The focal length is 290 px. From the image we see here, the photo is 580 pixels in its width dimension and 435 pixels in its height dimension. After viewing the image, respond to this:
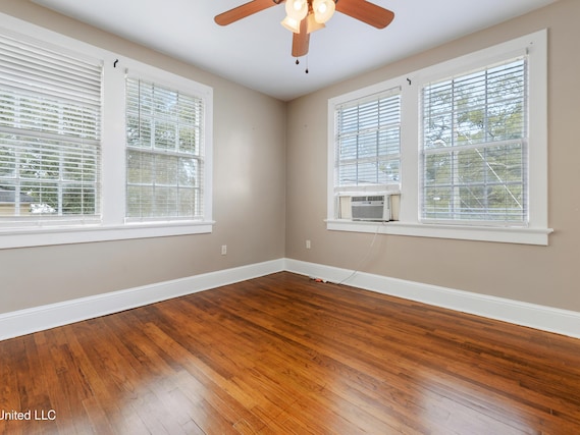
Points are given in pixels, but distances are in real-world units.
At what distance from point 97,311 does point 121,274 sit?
1.21ft

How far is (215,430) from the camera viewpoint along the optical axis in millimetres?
1309

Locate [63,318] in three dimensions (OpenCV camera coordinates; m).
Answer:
(-1.93, 0.86, 2.45)

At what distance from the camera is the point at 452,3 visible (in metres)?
2.26

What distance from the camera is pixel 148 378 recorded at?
170 cm

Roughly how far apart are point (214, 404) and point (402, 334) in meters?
1.51

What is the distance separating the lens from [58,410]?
1.44m

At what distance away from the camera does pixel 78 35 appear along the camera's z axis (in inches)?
99.2

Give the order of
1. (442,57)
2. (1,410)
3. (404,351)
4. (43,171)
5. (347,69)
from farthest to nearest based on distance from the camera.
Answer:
(347,69) > (442,57) > (43,171) > (404,351) > (1,410)

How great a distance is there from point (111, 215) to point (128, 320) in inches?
38.9

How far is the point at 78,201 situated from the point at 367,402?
9.10 feet

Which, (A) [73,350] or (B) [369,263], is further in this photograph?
(B) [369,263]

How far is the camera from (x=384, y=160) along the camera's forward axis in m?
3.31

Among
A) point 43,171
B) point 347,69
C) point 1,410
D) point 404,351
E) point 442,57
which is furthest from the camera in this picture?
point 347,69

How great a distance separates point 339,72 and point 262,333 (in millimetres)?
3038

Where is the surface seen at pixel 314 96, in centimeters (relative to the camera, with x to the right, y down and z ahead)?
(35, -172, 403)

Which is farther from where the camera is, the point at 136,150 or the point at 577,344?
the point at 136,150

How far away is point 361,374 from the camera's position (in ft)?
5.66

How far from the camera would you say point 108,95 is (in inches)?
106

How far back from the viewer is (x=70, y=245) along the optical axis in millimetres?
2511

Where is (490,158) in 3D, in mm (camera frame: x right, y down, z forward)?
(1834, -540, 2584)

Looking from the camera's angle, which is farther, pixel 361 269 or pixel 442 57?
pixel 361 269

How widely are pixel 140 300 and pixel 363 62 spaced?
11.5ft
